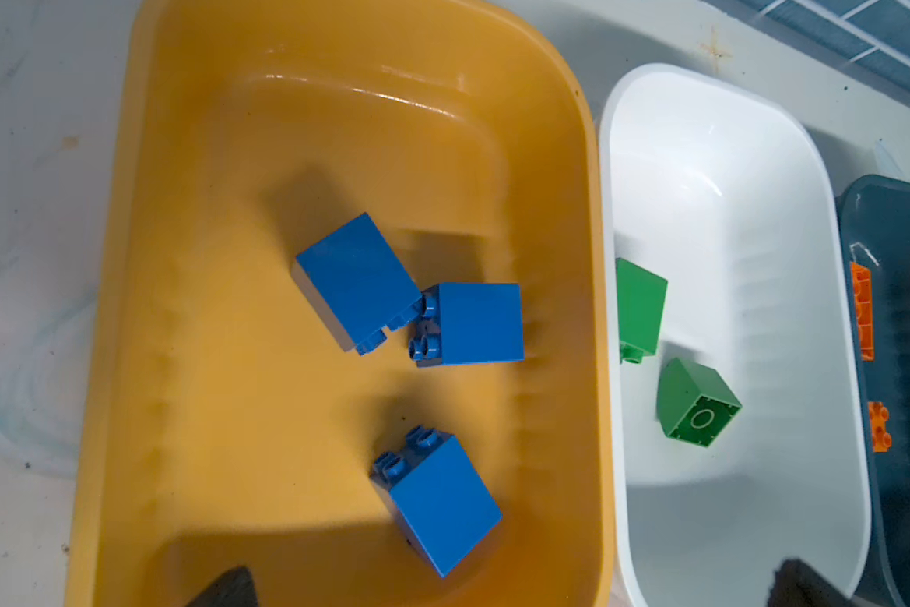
Which side should I shove the white plastic tub at pixel <720, 215> from, left or right, so it slides out of the frame across the closer side edge? Left.
In a copy of this image mirrored left-to-right, is the blue lego at pixel <430, 485> to the left or right of the green block at pixel <699, 407>? Right.
If the gripper moves left in the camera's view, relative to the green block at pixel <699, 407> is it heading away from it or toward it? Away from it.
